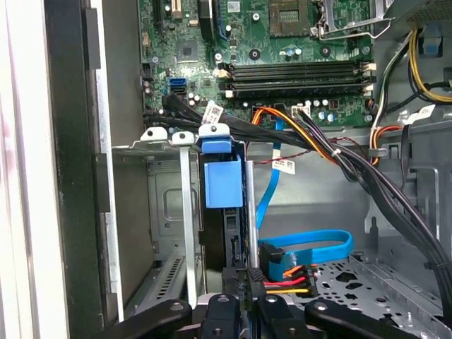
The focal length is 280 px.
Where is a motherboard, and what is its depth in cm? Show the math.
Position in the image: (242, 54)
Opposite edges: (141, 63), (371, 63)
Apparent size = 371 - 141 = 230 px
Actual size: about 23.6 cm
Distance from the camera = focal length * actual size / apparent size = 280 * 23.6 / 230 = 28.7 cm
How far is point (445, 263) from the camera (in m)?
0.18
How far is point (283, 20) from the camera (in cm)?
29.5
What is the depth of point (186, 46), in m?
0.30
